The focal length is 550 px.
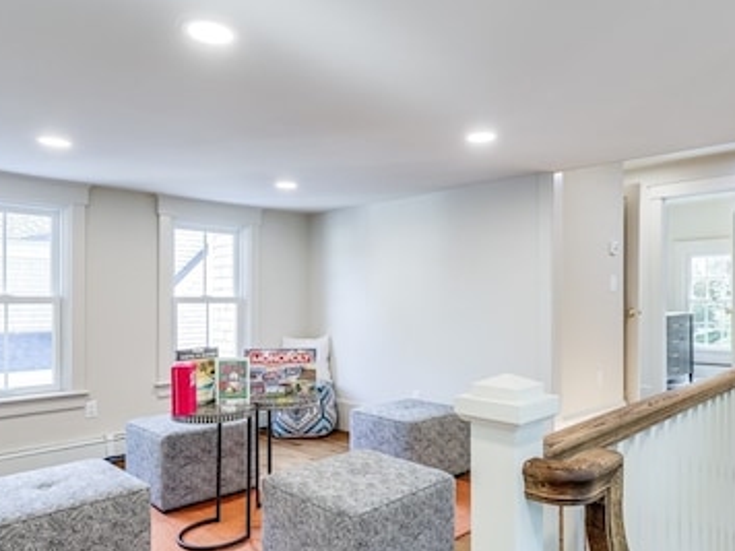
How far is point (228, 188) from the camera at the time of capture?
4.68 m

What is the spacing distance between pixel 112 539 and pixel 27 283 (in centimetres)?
266

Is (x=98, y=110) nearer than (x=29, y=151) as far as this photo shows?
Yes

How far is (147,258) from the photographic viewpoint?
4.87 meters

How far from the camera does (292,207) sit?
566cm

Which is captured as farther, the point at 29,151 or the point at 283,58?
the point at 29,151

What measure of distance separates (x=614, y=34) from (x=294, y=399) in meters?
2.29

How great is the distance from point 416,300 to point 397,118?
232cm

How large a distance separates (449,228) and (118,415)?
315cm

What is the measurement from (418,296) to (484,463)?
3.97 meters

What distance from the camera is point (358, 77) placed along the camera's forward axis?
233cm

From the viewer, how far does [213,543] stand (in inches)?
117

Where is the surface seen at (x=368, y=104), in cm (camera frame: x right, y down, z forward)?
(1, -79, 264)

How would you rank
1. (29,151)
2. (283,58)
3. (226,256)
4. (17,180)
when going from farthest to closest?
(226,256) > (17,180) > (29,151) > (283,58)

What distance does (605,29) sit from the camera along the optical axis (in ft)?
6.11

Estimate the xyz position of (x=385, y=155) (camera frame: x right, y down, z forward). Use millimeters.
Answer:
(123, -753, 3571)

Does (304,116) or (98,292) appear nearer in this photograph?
(304,116)

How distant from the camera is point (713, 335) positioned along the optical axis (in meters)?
6.73

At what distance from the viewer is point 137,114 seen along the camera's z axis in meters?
2.83

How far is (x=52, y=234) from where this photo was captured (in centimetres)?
448

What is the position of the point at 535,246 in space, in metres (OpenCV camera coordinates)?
(1.26, -0.21, 4.05)

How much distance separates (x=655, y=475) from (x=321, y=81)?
191cm

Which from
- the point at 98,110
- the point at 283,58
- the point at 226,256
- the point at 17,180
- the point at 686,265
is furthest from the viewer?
the point at 686,265
